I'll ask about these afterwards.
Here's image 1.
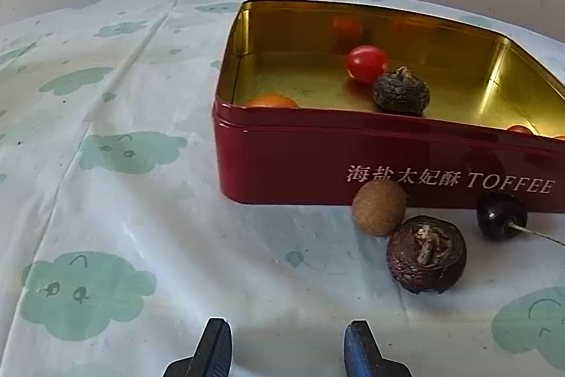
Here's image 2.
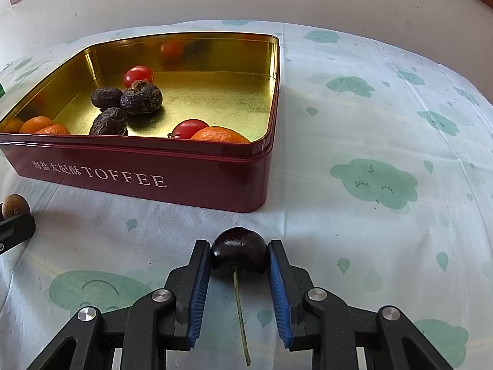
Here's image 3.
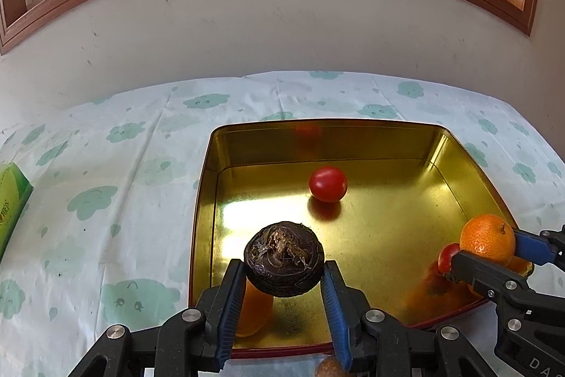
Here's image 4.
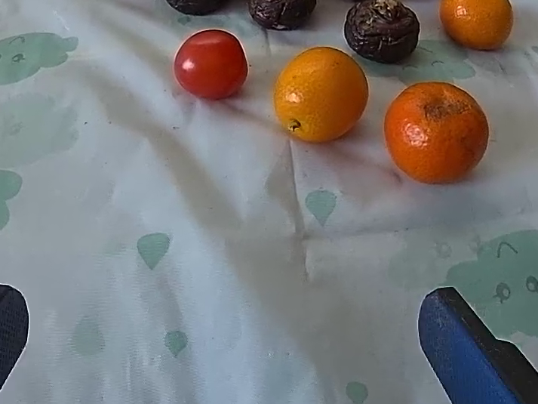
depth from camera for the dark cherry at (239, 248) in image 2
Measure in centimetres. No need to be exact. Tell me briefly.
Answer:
The camera is 11 centimetres from the dark cherry at (239, 248) in image 2.
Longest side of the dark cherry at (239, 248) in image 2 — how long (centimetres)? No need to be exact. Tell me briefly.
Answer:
close to 3 centimetres
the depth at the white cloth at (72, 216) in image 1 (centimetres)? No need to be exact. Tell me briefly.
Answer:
Roughly 17 centimetres.
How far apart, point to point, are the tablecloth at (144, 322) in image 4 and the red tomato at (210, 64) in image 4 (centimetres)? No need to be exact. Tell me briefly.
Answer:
approx 11 centimetres
